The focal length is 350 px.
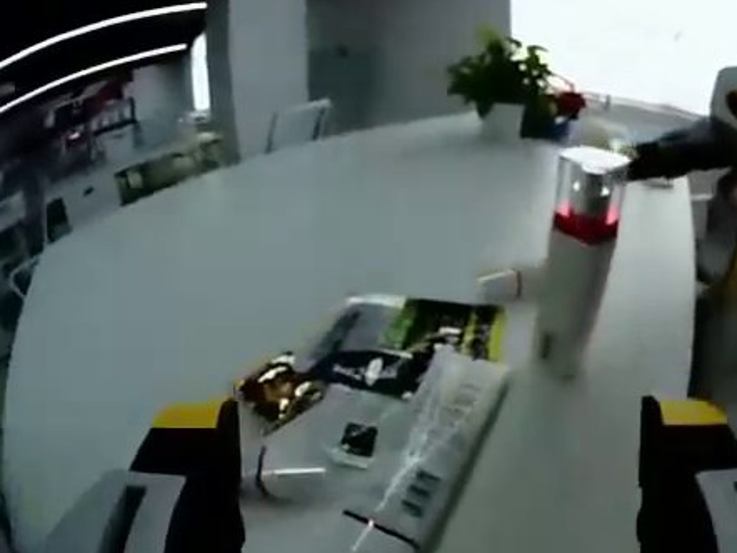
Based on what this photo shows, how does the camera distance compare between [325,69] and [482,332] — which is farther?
[325,69]

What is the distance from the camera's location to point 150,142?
2300 millimetres

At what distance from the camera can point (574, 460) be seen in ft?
0.571

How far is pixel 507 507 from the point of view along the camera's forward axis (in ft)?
0.526

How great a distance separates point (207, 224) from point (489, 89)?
33.00 inches

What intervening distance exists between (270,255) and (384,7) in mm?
2799

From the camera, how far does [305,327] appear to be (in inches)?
12.82

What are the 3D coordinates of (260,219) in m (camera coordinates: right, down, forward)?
(-0.186, -0.094, 0.579)

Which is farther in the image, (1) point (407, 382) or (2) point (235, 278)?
(2) point (235, 278)

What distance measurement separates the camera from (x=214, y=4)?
194.0 centimetres

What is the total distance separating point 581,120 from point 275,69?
7.834 feet

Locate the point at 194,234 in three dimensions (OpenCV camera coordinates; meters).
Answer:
(-0.309, -0.068, 0.563)

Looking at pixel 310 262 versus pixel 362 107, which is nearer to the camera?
pixel 310 262

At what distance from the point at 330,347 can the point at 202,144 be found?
7.746ft

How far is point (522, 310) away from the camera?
30.6 centimetres

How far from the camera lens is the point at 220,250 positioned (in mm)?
489

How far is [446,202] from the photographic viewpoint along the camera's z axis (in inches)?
22.26
